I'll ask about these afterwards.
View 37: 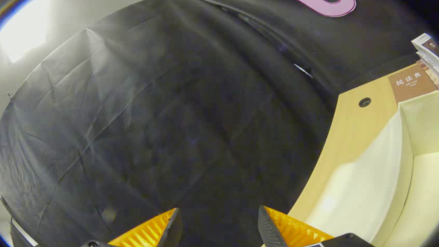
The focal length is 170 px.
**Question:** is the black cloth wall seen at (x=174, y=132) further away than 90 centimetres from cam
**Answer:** no

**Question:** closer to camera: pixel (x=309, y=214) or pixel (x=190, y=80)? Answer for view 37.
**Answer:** pixel (x=309, y=214)

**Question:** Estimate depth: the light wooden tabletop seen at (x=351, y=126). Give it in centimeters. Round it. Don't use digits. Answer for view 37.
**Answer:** forty-eight centimetres

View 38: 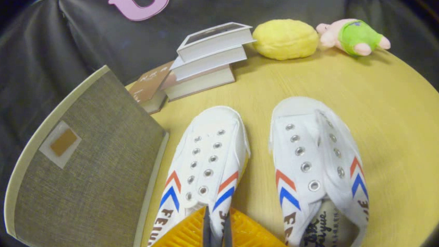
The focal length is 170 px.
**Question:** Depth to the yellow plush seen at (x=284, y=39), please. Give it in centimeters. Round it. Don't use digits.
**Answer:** thirty-two centimetres

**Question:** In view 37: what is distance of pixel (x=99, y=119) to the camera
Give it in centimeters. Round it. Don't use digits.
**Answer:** fifty-one centimetres

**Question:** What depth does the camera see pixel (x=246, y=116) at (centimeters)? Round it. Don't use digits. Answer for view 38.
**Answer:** twenty-seven centimetres

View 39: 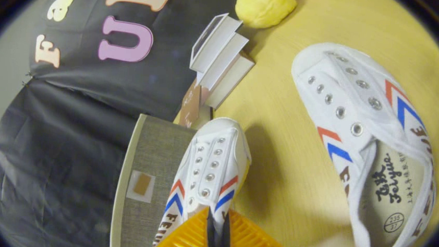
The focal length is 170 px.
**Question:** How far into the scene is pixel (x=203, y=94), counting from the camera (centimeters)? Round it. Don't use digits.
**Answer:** forty-seven centimetres

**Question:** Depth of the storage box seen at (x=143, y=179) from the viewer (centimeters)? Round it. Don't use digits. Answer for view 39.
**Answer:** nineteen centimetres

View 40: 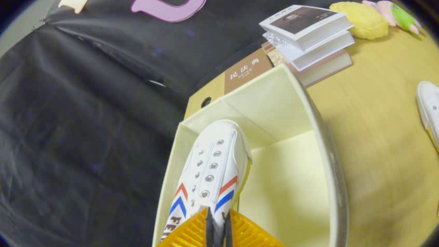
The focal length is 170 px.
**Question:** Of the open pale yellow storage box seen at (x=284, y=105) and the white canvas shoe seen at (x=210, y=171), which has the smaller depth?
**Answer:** the white canvas shoe

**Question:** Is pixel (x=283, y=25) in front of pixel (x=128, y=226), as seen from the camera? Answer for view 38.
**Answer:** no

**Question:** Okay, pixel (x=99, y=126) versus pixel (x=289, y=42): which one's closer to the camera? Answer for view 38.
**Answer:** pixel (x=99, y=126)

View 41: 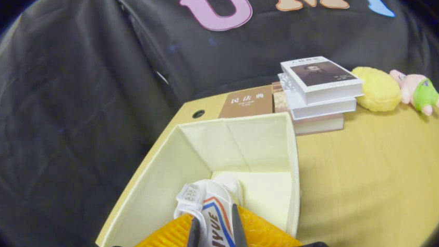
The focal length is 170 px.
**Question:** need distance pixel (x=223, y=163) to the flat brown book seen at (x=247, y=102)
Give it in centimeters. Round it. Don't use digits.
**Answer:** thirty centimetres

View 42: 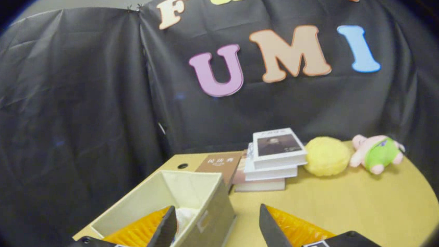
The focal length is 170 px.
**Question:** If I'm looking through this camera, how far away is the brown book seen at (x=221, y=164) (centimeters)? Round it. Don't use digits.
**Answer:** sixty-nine centimetres

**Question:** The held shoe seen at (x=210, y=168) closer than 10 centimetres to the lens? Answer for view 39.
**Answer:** no

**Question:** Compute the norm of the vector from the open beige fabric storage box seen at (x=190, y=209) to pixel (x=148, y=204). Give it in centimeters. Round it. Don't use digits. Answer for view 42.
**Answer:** thirteen centimetres

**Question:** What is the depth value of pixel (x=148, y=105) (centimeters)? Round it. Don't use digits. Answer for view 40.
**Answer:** eighty-five centimetres

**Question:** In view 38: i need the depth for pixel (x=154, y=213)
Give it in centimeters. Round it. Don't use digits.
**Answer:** nineteen centimetres

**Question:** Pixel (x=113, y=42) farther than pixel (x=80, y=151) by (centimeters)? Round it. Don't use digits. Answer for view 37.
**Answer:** seventeen centimetres

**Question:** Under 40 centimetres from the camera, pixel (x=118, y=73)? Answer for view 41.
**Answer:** no

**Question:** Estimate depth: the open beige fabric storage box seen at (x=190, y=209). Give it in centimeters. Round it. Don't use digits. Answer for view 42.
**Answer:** forty-four centimetres

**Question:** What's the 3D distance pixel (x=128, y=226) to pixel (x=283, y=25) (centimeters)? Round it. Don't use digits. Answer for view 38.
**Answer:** fifty-one centimetres

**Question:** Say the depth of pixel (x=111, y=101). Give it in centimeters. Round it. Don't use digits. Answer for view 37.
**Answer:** fifty-four centimetres

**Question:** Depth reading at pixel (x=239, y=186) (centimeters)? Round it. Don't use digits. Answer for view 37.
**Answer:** fifty-seven centimetres

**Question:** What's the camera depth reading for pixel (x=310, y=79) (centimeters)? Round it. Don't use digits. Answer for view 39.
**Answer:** fourteen centimetres

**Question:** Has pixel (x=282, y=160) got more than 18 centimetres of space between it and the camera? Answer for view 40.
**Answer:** yes

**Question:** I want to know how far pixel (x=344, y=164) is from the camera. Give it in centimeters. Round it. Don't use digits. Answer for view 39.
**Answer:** nine centimetres

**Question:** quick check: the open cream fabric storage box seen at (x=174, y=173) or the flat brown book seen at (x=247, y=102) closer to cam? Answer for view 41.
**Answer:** the open cream fabric storage box

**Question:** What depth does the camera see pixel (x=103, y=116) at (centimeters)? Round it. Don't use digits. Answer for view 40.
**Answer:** sixty-six centimetres

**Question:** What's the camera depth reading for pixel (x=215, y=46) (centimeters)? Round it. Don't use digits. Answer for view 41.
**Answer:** eighty-four centimetres

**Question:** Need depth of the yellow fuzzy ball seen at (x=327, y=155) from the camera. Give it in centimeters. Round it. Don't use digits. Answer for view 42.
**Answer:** forty-six centimetres

